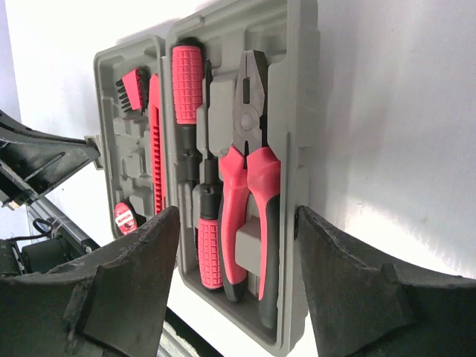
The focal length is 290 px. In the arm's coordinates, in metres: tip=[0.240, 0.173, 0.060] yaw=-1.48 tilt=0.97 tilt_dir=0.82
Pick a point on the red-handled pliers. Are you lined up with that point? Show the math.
Red-handled pliers: pixel (250, 167)
Where the gripper would land if lowered straight down: (252, 205)
Offset right in the picture ≈ -0.004 m
Offset up in the picture ≈ 0.020 m
Picture right, in the arm's axes = (cos(yaw), sin(yaw)) = (cos(-1.48), sin(-1.48)) = (0.091, -0.996)
Picture up, in the arm's axes = (-sin(yaw), cos(yaw)) = (0.996, 0.091)
Move = offset right · picture right + offset up · picture up = -0.004 · (0.091, -0.996) + 0.020 · (0.996, 0.091) = (0.020, 0.006) m
New position = tip + move = (0.240, 0.173) + (0.020, 0.006) = (0.260, 0.179) m
Distance to move = √(0.020² + 0.006²) = 0.021 m
Lined up (within 0.02 m)? 0.021 ≥ 0.02, so no
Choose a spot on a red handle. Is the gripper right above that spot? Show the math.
Red handle: pixel (187, 65)
Where the gripper would land if lowered straight down: (252, 205)
Offset right in the picture ≈ -0.070 m
Offset up in the picture ≈ 0.080 m
Picture right, in the arm's axes = (cos(yaw), sin(yaw)) = (cos(-1.48), sin(-1.48)) = (0.091, -0.996)
Picture up, in the arm's axes = (-sin(yaw), cos(yaw)) = (0.996, 0.091)
Move = offset right · picture right + offset up · picture up = -0.070 · (0.091, -0.996) + 0.080 · (0.996, 0.091) = (0.073, 0.077) m
New position = tip + move = (0.240, 0.173) + (0.073, 0.077) = (0.313, 0.250) m
Distance to move = √(0.073² + 0.077²) = 0.106 m
Lined up (within 0.02 m)? 0.106 ≥ 0.02, so no
